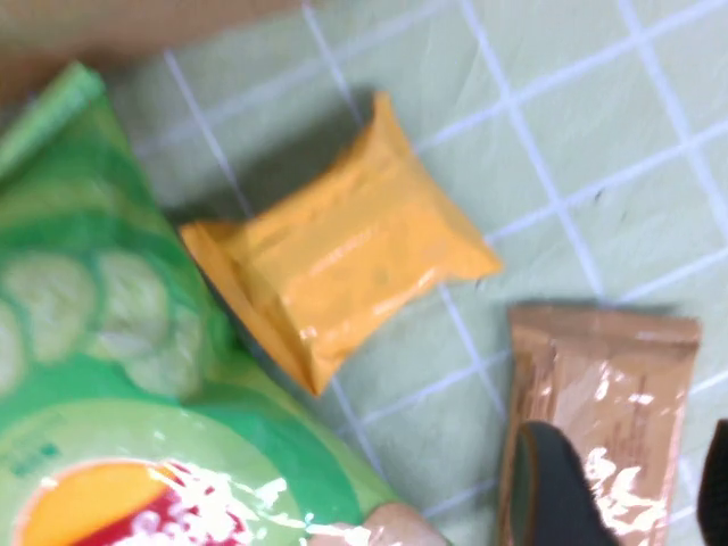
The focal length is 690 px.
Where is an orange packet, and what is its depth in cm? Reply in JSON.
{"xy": [312, 273], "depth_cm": 21.0}
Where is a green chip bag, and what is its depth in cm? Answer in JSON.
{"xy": [117, 336], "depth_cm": 17.7}
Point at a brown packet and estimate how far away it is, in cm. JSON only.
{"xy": [605, 375], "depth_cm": 22.8}
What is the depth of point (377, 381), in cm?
23.8
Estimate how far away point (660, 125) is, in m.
0.236
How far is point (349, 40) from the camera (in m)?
0.233
